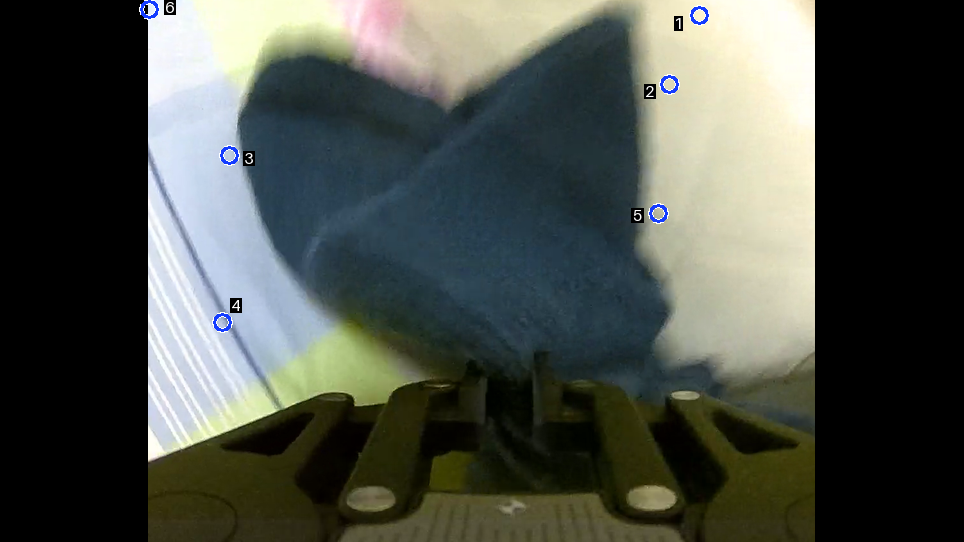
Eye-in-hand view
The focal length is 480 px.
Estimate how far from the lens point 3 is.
roughly 26.5 cm

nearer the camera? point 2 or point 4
point 4

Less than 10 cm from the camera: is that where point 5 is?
no

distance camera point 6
roughly 24.1 cm

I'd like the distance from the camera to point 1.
roughly 27.4 cm

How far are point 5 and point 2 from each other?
roughly 9.3 cm

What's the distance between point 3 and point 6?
roughly 13.9 cm

